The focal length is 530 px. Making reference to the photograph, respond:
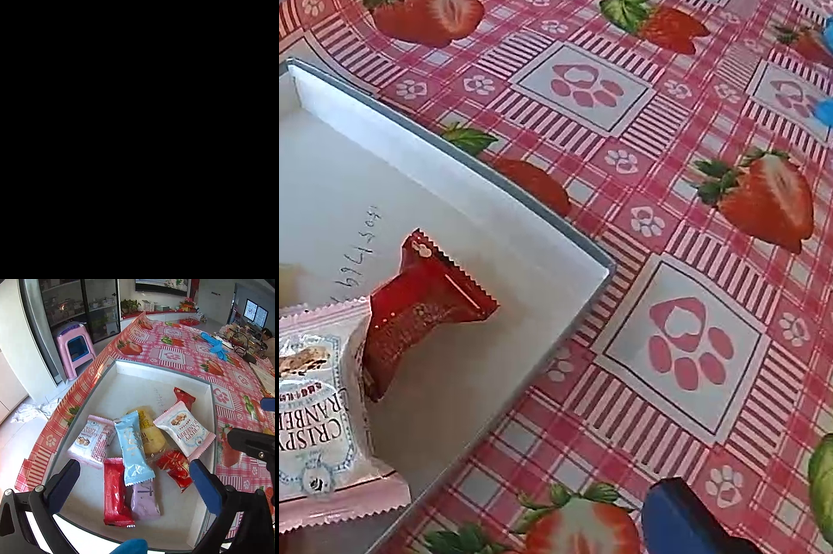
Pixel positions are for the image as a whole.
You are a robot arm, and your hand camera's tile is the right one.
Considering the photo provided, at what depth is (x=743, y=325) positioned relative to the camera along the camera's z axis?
25.3cm

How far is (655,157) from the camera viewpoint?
29.8 centimetres

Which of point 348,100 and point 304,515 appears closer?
point 304,515

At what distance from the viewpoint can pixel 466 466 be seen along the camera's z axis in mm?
196

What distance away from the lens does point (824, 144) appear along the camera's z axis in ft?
1.125

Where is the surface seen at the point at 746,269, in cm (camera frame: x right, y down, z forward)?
(10.1, -0.5, 26.9)

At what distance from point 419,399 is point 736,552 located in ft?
0.493

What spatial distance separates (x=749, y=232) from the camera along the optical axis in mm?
282

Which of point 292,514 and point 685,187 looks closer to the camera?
point 292,514

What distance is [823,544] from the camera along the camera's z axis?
20.5cm

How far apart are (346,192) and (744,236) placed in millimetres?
210

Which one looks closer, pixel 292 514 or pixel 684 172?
pixel 292 514

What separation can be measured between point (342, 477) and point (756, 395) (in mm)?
184

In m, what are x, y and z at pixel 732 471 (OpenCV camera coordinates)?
(0.082, 0.081, 0.215)

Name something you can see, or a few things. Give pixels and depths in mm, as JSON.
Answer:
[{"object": "counter", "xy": [715, 341], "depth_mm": 245}]

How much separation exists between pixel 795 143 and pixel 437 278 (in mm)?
267

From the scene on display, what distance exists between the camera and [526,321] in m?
0.226

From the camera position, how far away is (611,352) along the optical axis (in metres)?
0.231
